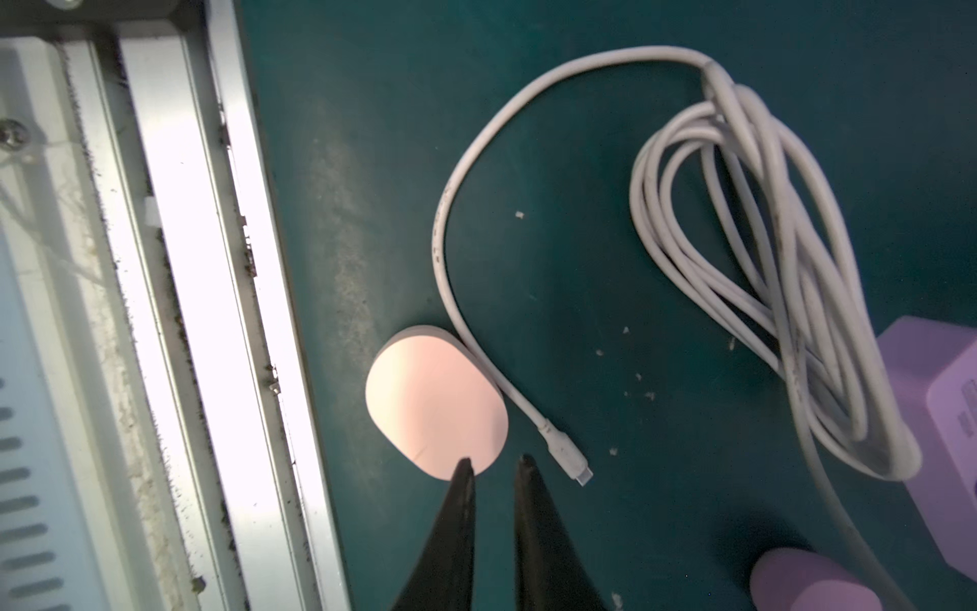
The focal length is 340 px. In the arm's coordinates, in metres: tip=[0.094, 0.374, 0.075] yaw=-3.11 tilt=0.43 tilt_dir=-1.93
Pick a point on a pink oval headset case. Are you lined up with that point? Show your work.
Pink oval headset case: at (434, 401)
Spot straight below the gripper: (485, 420)
Gap right in the picture ~ -0.019 m
Gap up in the picture ~ 0.008 m
Picture right, in the arm's axes = (cos(yaw), sin(yaw)) = (cos(-3.11), sin(-3.11)) = (-1.000, -0.032)
Picture up, in the arm's axes = (-sin(yaw), cos(yaw)) = (0.032, -1.000)
Move = gap right * picture right + gap up * picture up = -0.019 * (-1.000, -0.032) + 0.008 * (0.032, -1.000) = (0.019, -0.007) m
New position = tip + move = (0.094, 0.374) + (0.019, -0.007) = (0.113, 0.367) m
Length of the move = sqrt(0.019**2 + (-0.007)**2) = 0.02025 m
Lined up (within 0.02 m)? 0.02025 >= 0.02, so no
